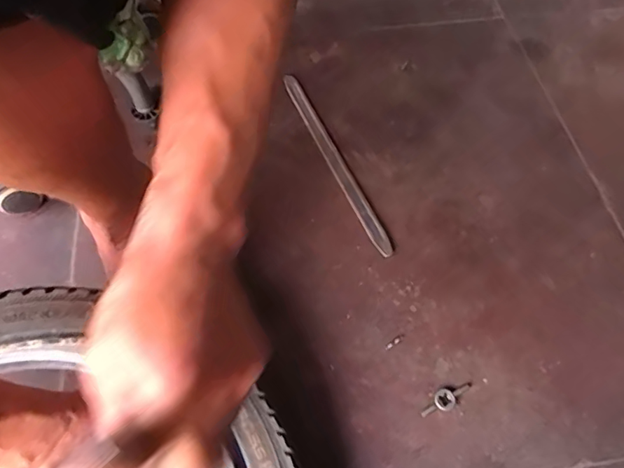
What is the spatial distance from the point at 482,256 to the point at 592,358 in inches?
5.57

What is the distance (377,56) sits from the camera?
702 mm

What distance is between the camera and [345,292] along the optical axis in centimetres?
52.5

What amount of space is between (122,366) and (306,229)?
0.347 meters

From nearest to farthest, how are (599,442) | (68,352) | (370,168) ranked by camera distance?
(68,352) < (599,442) < (370,168)

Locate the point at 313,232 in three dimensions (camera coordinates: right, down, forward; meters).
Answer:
(0.002, -0.001, 0.560)

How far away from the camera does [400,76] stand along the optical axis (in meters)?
0.685

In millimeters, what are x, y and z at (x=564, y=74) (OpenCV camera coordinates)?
(353, -223, 711)

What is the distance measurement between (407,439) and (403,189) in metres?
0.272

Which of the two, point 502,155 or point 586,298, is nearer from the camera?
point 586,298

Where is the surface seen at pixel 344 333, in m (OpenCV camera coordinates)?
(0.033, 0.099, 0.502)

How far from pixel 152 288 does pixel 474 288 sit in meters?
0.379

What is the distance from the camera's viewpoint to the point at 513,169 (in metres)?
0.616

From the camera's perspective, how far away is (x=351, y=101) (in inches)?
25.81

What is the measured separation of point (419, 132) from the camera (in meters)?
0.640

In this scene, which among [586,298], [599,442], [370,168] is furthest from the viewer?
[370,168]

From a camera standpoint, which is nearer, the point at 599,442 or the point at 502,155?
the point at 599,442

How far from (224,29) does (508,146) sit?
0.470m

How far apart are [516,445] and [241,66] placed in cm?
39.5

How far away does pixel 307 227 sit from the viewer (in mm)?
564

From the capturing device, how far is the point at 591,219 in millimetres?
575

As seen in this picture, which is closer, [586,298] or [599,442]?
[599,442]

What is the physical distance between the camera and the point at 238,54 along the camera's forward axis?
0.898ft
